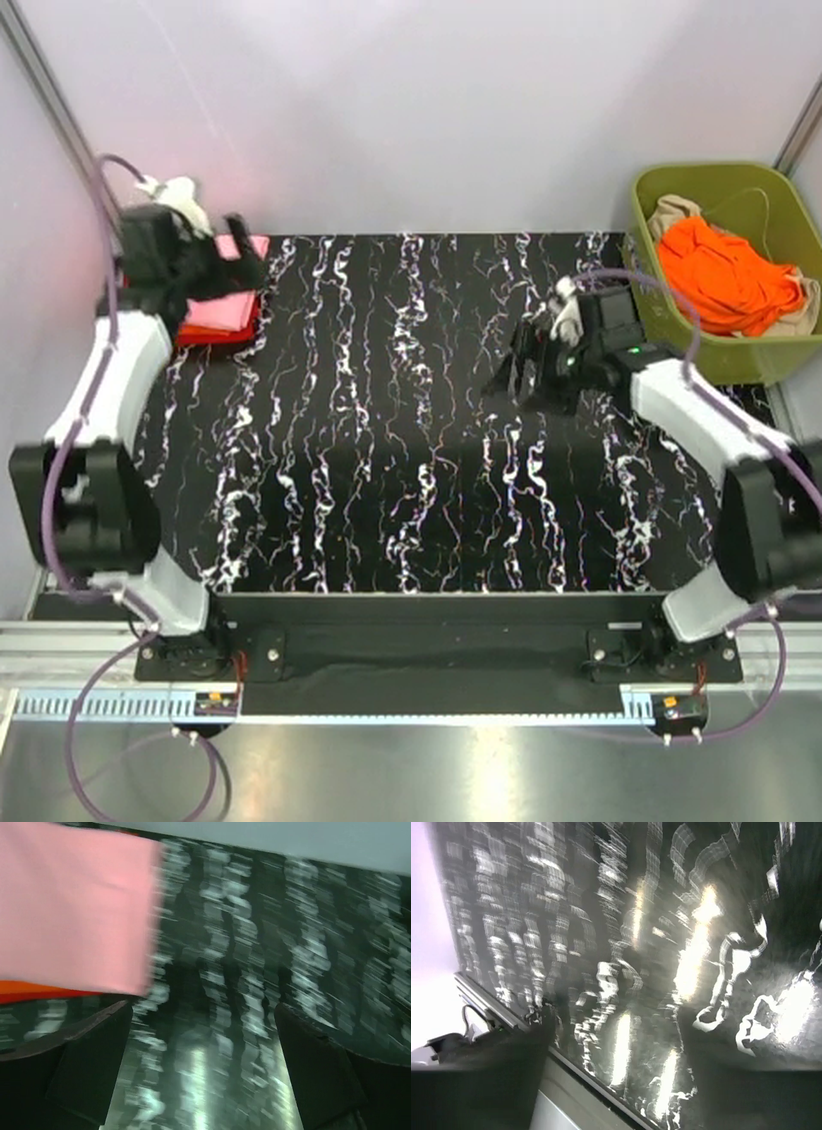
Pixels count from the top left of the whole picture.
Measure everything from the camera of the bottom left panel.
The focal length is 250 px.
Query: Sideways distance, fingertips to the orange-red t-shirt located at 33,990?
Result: From here, 197 mm to the left.
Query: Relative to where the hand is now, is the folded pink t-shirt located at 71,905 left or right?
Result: Left for the folded pink t-shirt located at 71,905.
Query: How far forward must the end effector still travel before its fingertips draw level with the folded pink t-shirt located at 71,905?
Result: The folded pink t-shirt located at 71,905 is 185 mm ahead.
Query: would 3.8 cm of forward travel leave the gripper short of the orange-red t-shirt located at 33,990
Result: yes
